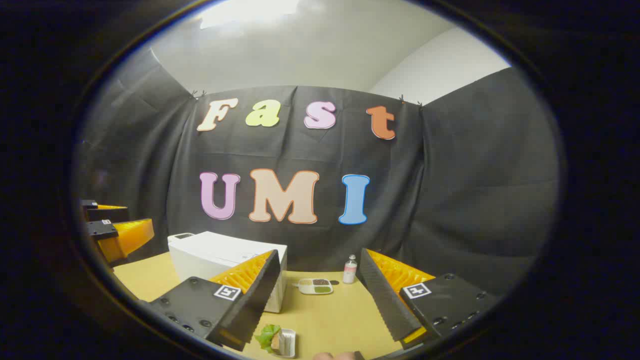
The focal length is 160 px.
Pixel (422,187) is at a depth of 90 centimeters.
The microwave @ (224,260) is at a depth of 39 centimeters.
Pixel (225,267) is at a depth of 36 centimeters.
